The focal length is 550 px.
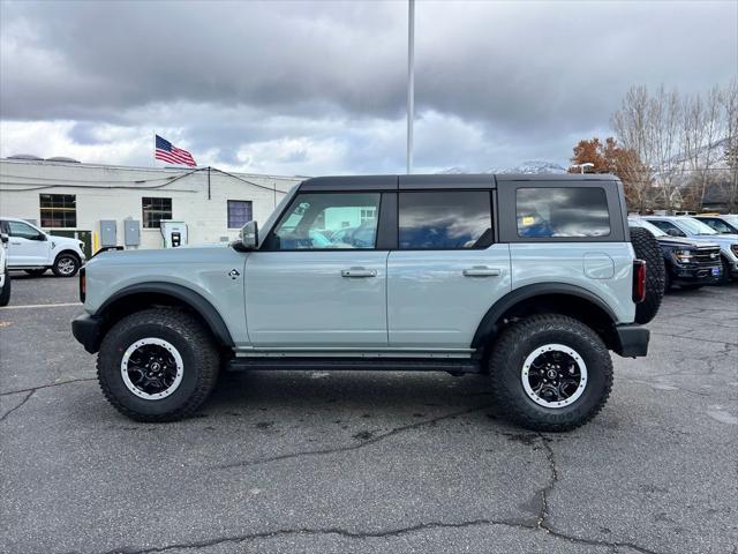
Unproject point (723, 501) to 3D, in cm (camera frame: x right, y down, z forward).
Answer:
(197, 125, 304)

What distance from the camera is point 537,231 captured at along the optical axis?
4.14 metres

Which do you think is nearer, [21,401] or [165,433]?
[165,433]

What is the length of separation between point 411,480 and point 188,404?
1.87 m

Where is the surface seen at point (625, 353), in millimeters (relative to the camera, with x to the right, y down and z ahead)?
(1891, 565, 4031)

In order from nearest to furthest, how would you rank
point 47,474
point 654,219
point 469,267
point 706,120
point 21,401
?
1. point 47,474
2. point 469,267
3. point 21,401
4. point 654,219
5. point 706,120

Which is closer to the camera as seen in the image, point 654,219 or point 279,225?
point 279,225

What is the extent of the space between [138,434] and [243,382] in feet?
4.74

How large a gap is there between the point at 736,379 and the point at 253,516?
16.8 ft

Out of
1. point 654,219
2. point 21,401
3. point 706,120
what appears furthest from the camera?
point 706,120

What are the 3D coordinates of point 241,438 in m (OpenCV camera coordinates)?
(-0.92, 1.17, 3.97)

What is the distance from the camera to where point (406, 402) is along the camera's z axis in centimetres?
479

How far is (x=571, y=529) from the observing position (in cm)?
278

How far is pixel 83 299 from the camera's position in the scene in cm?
436

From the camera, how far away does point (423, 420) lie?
4.34m

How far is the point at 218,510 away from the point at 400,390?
245 centimetres

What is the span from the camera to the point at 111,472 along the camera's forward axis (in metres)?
3.41

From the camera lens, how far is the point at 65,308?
10.0 meters

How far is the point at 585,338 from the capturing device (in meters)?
3.95

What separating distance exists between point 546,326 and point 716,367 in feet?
11.1

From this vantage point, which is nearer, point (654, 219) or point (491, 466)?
point (491, 466)

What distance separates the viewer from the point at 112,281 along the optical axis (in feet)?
13.9

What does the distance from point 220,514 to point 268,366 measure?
4.72 feet
